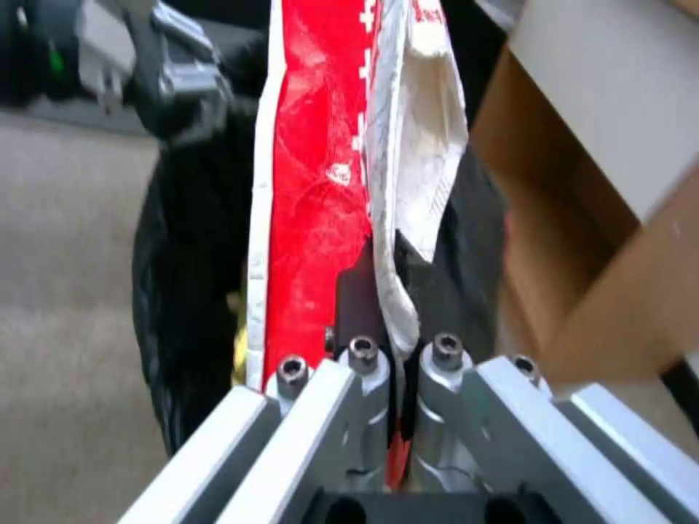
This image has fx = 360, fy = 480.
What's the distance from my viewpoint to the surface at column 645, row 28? Around 0.418 m.
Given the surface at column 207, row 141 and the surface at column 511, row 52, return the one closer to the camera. The surface at column 207, row 141.
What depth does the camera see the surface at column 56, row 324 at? Around 0.494 m.
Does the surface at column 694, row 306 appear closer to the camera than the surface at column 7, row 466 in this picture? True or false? False.
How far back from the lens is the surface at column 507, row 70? Around 0.692 m.
